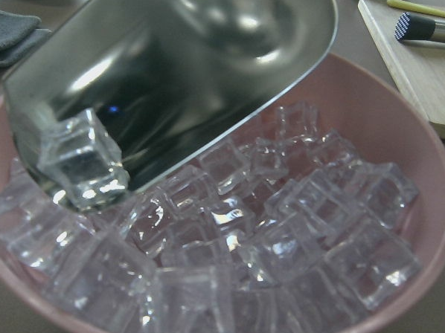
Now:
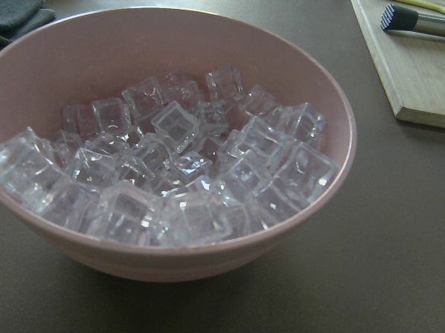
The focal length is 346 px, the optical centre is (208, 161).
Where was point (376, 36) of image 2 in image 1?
[392, 46]
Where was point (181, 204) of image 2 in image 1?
moved
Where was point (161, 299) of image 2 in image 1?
out of view
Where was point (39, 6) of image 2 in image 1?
[35, 26]
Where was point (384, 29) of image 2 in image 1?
[399, 39]
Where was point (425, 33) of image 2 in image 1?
[443, 43]
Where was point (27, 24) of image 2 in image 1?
[21, 44]
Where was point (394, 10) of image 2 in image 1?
[410, 19]
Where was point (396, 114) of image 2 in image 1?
hidden
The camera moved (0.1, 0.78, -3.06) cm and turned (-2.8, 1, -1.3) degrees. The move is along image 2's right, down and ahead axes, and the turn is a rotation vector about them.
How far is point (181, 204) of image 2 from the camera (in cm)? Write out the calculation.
Same point in image 1: it moved, so can't triangulate
Depth by eye ≈ 15.5 cm
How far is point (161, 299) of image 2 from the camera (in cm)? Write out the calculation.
Same point in image 1: out of view, so can't triangulate
Depth by eye ≈ 20.6 cm
